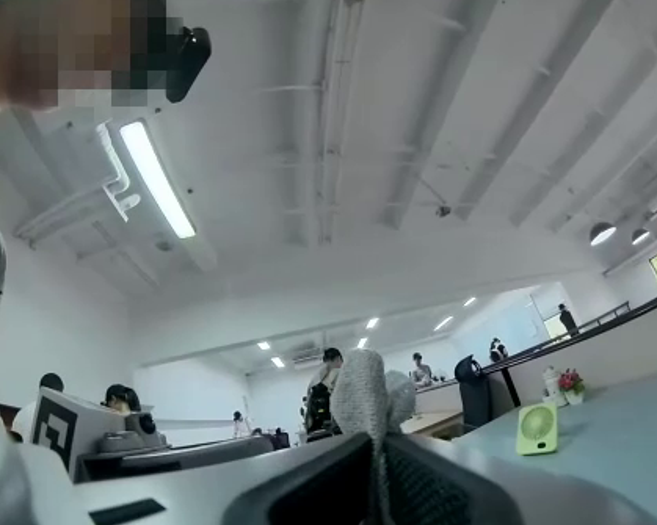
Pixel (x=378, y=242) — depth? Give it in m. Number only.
3.556
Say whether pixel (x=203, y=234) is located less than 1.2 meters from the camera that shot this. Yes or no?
No.
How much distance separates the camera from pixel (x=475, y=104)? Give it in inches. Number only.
89.9
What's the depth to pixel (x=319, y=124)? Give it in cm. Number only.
206.5
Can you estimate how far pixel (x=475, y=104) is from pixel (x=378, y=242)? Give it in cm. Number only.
226.5
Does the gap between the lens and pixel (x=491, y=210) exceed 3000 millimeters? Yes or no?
Yes.
